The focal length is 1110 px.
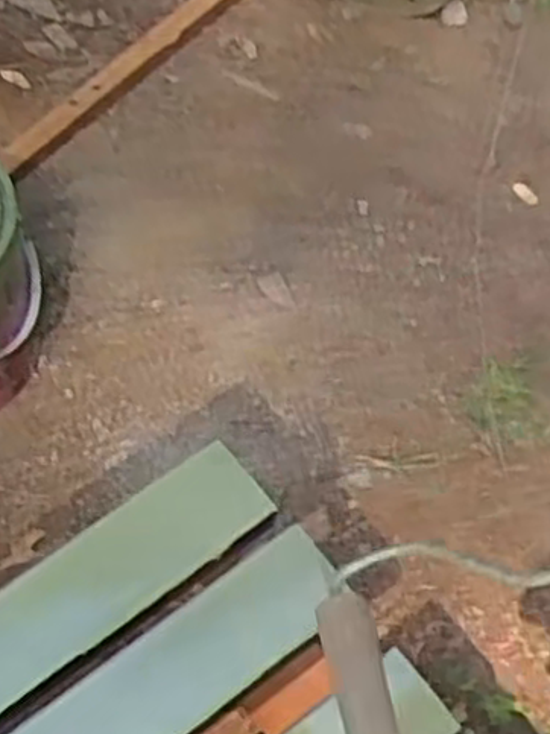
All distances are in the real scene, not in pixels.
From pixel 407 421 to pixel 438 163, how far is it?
0.29 m

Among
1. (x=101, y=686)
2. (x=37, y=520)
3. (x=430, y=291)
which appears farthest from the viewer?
(x=430, y=291)

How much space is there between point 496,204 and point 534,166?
0.207ft

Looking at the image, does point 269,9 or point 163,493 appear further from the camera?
point 269,9

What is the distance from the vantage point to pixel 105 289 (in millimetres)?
1043

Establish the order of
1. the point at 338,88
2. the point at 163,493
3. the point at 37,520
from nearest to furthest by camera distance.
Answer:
the point at 163,493
the point at 37,520
the point at 338,88

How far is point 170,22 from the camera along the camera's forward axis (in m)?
1.20

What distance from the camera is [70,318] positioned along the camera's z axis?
1.02 m

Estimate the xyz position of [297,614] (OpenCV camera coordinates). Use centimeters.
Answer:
(1.2, 13.7, 60.3)

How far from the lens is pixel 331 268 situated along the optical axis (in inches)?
41.87

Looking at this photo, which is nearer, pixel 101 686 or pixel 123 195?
pixel 101 686

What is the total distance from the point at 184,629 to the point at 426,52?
0.80 meters

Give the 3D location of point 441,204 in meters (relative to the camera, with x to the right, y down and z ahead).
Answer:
(0.162, -0.157, 1.116)

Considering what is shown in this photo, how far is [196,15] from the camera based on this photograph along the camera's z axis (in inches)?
47.31

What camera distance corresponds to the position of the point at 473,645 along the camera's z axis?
2.929ft

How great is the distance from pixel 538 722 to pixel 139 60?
745 millimetres

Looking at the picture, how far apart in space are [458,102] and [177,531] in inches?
27.34

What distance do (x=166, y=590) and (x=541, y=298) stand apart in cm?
59.5

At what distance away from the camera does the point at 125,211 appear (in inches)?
42.80

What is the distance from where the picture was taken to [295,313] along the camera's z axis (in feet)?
3.38

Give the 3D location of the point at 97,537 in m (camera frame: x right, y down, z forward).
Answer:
(-0.100, 0.096, 0.619)

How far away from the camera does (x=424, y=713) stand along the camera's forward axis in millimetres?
592
